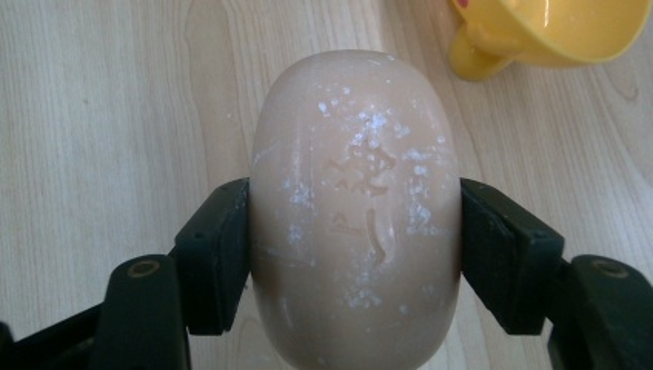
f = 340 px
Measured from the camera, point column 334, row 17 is 17.8 cm away.
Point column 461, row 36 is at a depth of 16.5 cm.
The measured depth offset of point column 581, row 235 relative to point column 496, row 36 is 3.4 cm.
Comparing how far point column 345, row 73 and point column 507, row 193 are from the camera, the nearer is point column 345, row 73.
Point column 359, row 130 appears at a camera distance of 7.9 cm.
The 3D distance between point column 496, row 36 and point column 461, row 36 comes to 2.8 cm.
